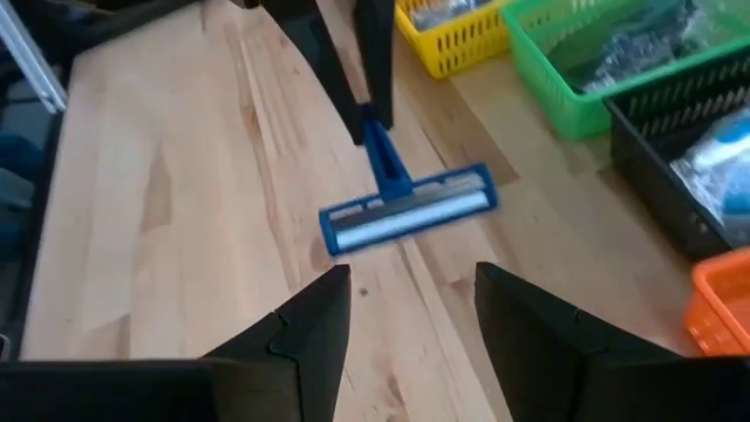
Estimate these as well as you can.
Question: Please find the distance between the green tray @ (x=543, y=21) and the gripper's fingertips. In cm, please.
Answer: 27.7 cm

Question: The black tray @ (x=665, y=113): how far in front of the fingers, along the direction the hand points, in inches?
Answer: 6.0 in

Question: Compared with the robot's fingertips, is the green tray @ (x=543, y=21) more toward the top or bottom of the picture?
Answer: top

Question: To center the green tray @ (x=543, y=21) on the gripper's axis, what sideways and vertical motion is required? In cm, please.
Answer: 11.5 cm to the right, then 9.2 cm up

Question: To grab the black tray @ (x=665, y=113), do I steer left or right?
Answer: right

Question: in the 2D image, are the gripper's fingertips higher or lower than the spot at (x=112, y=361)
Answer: higher

